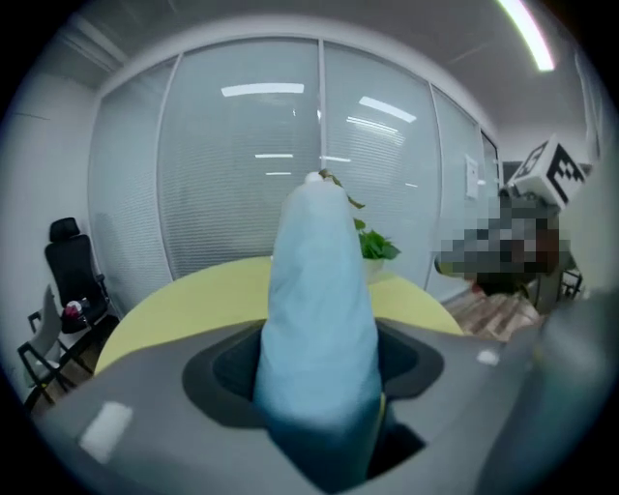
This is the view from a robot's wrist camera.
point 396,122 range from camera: 31.8 in.
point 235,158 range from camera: 27.9 in.
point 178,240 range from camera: 29.5 in.
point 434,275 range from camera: 49.3 in.
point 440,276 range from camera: 50.7 in.
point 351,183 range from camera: 34.5 in.
